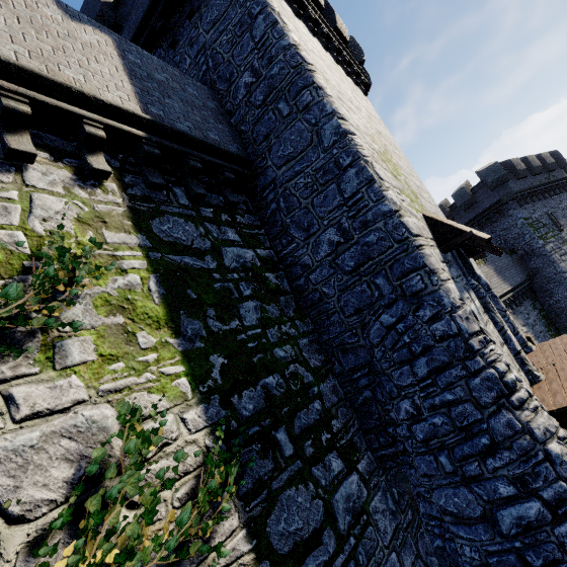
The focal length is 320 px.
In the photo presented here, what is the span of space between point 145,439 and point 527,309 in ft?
88.5

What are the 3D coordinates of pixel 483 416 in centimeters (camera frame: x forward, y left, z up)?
(541, -339, -225)

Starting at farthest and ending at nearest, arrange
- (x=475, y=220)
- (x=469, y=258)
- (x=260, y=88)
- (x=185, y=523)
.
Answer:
(x=475, y=220)
(x=469, y=258)
(x=260, y=88)
(x=185, y=523)

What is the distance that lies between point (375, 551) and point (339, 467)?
1.39m

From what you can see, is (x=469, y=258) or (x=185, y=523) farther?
(x=469, y=258)

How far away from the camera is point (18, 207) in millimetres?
4157

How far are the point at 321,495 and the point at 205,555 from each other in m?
2.25

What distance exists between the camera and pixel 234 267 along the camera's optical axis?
21.9ft

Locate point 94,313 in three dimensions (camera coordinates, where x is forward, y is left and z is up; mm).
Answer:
(4167, 2389, -377)

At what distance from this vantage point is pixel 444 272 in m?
6.65

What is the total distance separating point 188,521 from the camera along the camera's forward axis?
3.52 metres

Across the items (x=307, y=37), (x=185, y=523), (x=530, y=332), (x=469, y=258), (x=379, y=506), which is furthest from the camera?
(x=530, y=332)

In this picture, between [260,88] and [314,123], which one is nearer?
[314,123]

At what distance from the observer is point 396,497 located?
670 centimetres

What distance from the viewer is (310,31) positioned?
11652mm

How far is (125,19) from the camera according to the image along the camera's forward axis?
10914 mm

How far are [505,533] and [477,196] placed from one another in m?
28.0

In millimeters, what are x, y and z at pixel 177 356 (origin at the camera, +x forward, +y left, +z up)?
(4700, 1516, -1054)

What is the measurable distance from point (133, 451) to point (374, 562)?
4714 mm

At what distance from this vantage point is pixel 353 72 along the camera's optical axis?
15.0 meters

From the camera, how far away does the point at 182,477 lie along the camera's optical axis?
3.94m

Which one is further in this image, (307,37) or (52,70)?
(307,37)

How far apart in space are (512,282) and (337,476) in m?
22.6
